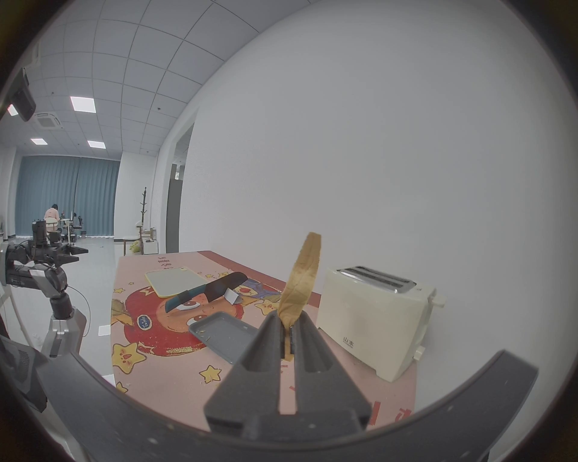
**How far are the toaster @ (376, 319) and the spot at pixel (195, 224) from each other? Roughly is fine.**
144 cm

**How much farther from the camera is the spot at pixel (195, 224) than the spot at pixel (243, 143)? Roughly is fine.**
41 cm

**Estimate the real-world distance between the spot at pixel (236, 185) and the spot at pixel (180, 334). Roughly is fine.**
80 cm

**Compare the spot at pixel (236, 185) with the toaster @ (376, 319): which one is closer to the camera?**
the toaster @ (376, 319)

